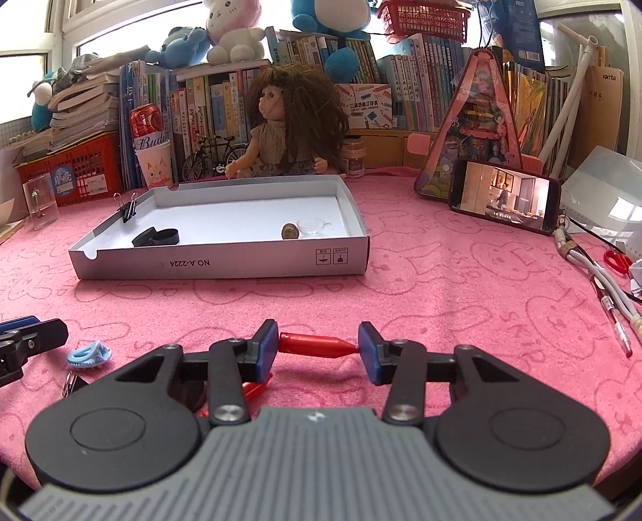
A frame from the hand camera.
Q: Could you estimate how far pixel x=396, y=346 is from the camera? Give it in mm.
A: ~98 millimetres
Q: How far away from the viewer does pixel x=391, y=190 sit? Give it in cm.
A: ~48.2 centimetres
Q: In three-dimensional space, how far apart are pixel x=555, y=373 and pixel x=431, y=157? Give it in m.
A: ~0.353 metres
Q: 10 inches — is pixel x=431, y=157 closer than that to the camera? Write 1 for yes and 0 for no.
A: 0
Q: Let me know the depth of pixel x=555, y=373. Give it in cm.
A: ~13.7 centimetres
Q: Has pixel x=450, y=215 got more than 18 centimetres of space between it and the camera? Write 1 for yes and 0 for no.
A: 1
